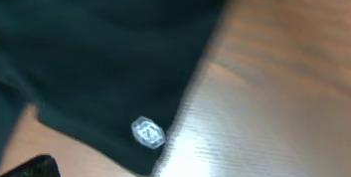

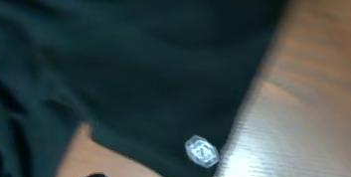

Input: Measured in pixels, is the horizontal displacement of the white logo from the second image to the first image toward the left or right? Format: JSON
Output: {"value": "left"}
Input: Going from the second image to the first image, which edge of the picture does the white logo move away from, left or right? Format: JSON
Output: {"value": "right"}
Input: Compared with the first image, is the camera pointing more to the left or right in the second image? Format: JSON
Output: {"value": "left"}
